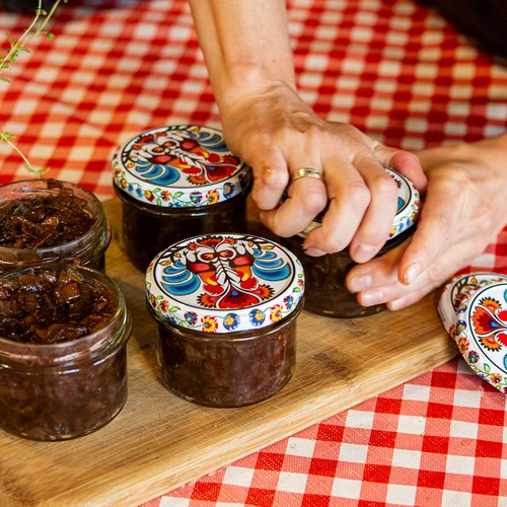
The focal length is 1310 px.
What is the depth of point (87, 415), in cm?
68.1
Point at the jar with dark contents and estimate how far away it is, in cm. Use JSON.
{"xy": [225, 318], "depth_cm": 67.4}
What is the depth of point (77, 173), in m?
0.970
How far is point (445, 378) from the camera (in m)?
0.754
